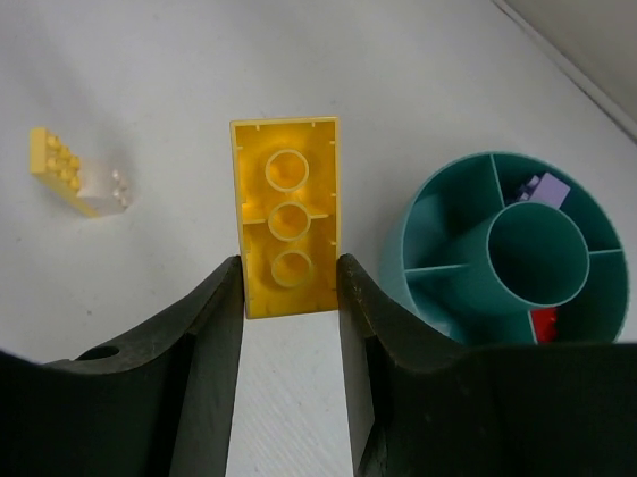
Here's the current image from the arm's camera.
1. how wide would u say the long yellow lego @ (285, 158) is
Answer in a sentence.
The width of the long yellow lego @ (285, 158) is 3.1 cm.
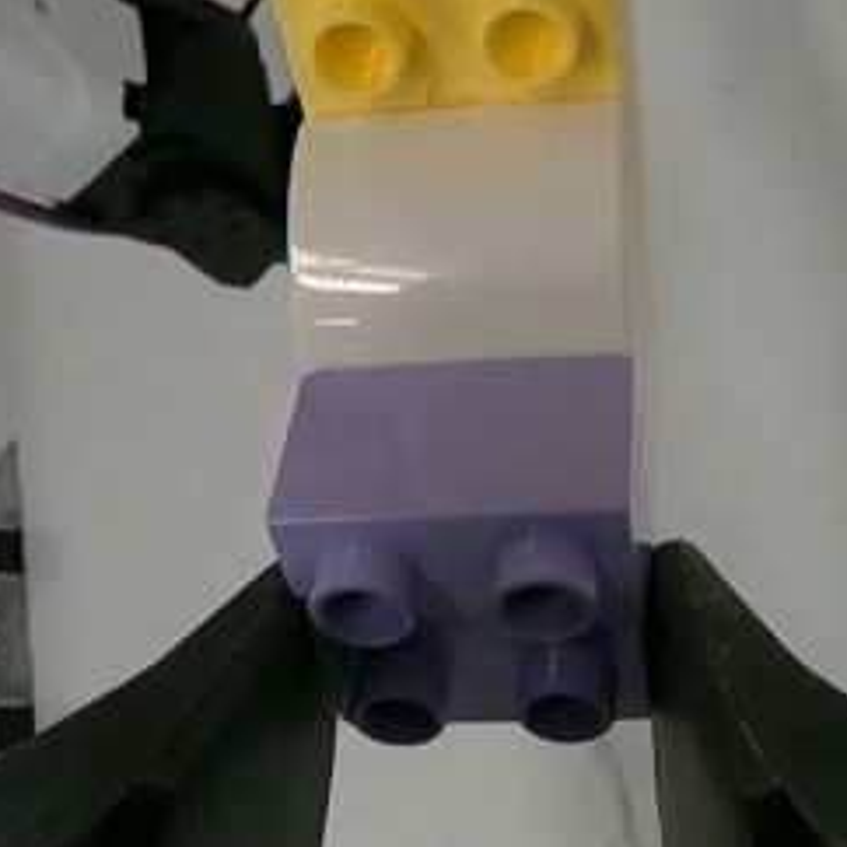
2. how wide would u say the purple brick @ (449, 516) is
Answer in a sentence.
The width of the purple brick @ (449, 516) is 3.1 cm.
